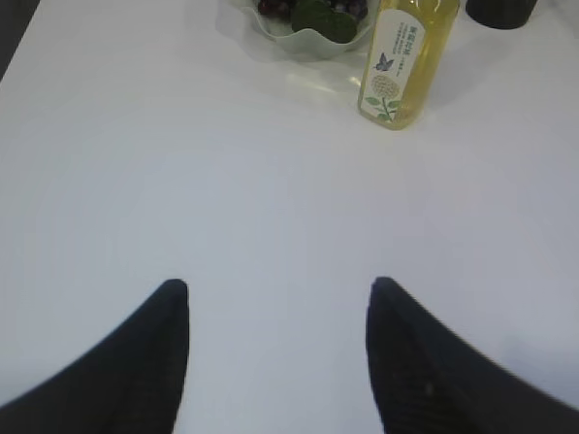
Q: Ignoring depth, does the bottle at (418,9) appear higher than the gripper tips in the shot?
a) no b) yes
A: b
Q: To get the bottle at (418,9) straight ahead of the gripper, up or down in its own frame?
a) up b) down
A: a
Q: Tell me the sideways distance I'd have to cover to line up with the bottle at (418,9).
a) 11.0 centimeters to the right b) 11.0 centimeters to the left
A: a
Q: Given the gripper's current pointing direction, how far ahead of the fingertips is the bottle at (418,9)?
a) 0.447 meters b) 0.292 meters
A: b
